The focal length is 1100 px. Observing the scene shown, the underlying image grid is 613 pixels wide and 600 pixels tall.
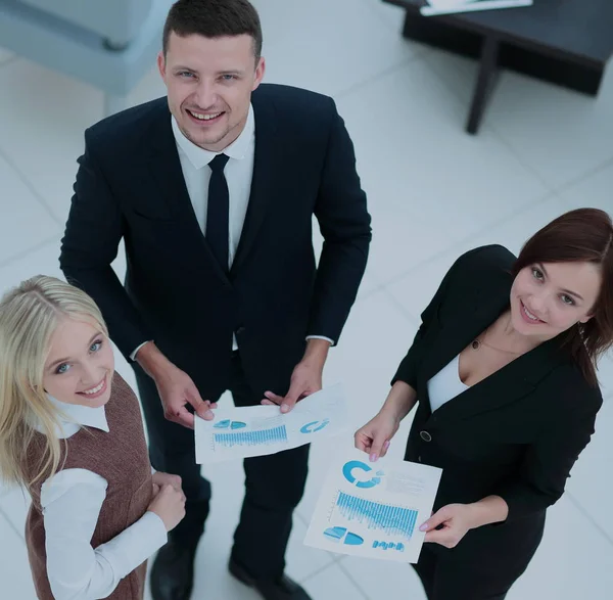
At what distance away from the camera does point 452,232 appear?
446cm

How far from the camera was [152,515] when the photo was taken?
101 inches

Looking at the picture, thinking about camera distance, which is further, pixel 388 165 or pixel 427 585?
pixel 388 165

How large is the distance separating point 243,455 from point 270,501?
72 cm

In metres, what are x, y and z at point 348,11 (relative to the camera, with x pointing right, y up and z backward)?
(0.20, 1.33, -5.09)

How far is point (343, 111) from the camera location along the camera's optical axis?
15.6 ft

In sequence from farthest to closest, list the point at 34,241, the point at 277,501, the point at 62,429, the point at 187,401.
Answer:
the point at 34,241
the point at 277,501
the point at 187,401
the point at 62,429

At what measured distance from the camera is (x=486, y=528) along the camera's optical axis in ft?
8.88

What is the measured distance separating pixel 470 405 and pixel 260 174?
0.73 metres

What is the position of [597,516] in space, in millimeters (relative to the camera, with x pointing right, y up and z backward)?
(1009, -752, -3818)

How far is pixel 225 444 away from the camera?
271 cm

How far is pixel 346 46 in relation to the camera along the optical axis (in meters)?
4.98

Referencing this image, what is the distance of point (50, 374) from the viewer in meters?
2.24

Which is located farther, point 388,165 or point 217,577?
point 388,165

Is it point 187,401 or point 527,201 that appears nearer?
point 187,401

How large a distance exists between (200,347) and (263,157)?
1.92 feet

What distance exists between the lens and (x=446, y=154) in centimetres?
468

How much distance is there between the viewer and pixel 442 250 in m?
4.41

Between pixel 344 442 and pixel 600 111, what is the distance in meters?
2.05

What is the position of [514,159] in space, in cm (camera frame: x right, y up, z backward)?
(89, 60, -469)

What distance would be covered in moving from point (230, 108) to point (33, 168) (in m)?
2.25

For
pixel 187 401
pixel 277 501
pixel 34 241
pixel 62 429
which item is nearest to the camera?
pixel 62 429

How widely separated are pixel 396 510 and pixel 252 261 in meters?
0.69
